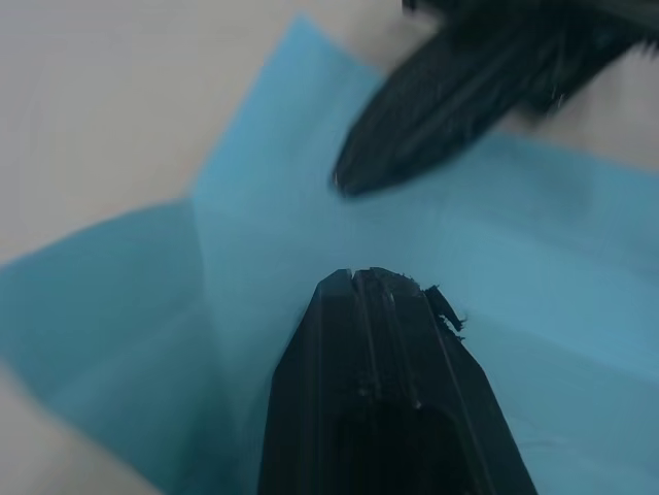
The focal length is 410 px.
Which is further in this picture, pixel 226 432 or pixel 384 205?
pixel 384 205

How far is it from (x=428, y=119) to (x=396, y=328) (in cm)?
6.1

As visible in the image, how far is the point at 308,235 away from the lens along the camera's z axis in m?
0.108

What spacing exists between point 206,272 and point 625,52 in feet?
0.391

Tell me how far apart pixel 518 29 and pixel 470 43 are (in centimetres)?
1.2

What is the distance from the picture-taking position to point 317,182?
113 mm

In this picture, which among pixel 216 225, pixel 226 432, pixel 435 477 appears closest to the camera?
pixel 435 477

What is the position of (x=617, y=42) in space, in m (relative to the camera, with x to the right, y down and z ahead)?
(0.070, -0.050, 0.098)

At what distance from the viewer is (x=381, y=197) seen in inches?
4.40

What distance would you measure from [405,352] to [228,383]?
0.134ft

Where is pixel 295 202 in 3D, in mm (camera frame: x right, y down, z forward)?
(-10, -12, 112)

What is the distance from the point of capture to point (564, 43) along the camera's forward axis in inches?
3.92

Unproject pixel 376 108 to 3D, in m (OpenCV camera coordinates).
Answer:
(0.012, -0.037, 0.109)

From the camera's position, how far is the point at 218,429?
0.255ft

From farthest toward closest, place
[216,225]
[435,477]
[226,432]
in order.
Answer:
[216,225] > [226,432] > [435,477]

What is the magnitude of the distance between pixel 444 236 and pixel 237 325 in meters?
0.058

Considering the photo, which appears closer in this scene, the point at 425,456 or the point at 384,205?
the point at 425,456

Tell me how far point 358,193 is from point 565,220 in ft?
0.184

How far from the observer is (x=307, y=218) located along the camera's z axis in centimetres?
11.0

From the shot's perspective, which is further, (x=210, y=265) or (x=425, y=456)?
(x=210, y=265)

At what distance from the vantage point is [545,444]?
0.269 ft

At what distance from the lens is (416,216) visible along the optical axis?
110 millimetres

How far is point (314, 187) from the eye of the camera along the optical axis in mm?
113
